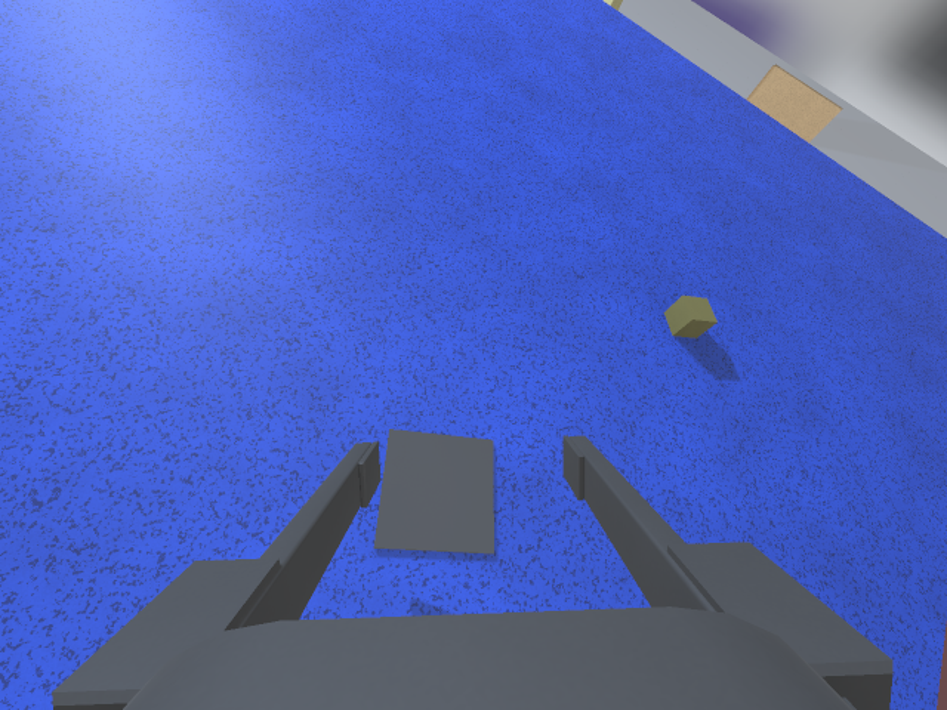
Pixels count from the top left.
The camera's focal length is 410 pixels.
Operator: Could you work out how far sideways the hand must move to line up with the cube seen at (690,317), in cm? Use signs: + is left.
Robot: -14.8
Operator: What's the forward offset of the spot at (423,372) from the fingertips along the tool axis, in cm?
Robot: 6.4
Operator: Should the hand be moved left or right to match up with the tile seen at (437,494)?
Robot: left
